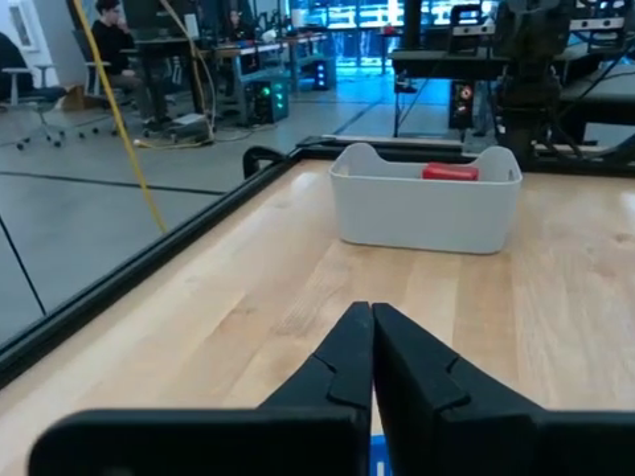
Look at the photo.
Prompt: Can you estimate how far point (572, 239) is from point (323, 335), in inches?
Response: 12.1 in

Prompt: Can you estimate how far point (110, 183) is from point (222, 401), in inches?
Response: 136.4 in

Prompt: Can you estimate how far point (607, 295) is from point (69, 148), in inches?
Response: 192.2 in

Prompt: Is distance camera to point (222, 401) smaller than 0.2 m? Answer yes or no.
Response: no

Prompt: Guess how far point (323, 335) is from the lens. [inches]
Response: 13.8 in

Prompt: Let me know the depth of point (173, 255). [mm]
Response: 476 mm

